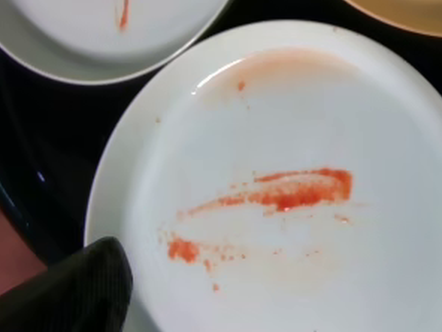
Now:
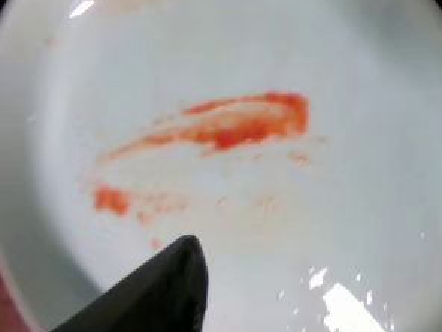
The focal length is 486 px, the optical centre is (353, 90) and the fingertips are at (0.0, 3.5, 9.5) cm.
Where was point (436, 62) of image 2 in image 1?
out of view
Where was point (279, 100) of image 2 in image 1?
[331, 174]
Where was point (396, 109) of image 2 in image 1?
[418, 185]
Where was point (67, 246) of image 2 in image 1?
[140, 287]
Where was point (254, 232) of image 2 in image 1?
[299, 279]
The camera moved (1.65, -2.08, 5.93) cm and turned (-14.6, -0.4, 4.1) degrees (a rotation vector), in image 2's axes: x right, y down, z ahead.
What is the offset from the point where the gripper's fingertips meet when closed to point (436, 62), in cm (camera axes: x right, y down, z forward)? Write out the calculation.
In image 1: out of view, so can't triangulate
Estimated depth ≈ 13.4 cm
Right of the camera = (x - centre x) * depth / focal length = (436 - 353) * 13.4 / 486 = 2.3 cm
Down from the camera = (y - centre y) * depth / focal length = (62 - 90) * 13.4 / 486 = -0.8 cm
From the fingertips = (right, down, depth) - fingertips = (2.3, -0.8, 13.4) - (0.0, 3.5, 9.5) = (2.3, -4.3, 3.9) cm
Between the fingers? no
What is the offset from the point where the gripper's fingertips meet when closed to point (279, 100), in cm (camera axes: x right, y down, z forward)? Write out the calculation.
In image 1: (331, 174)
Lens distortion: small
Corrected for the turn = (331, 174) rotated by (14.6, 0.4, -4.1) degrees = (336, 51)
Shift in x = 336 - 279 = 57 px
Pixels from centre = 336 - 353 = -17 px
Depth = (focal length * move right - pixels from centre * move ahead) / shift = (486 * 1.65 - (-17) * 5.93) / 57 = (801.9 - (-100.81)) / 57 = 902.71 / 57 = 15.8 cm
Right of the camera = (x - centre x) * depth / focal length = (279 - 353) * 15.8 / 486 = -2.4 cm
Down from the camera = (y - centre y) * depth / focal length = (100 - 90) * 15.8 / 486 = 0.3 cm
From the fingertips = (right, down, depth) - fingertips = (-2.4, 0.3, 15.8) - (0.0, 3.5, 9.5) = (-2.4, -3.2, 6.3) cm
Between the fingers? no
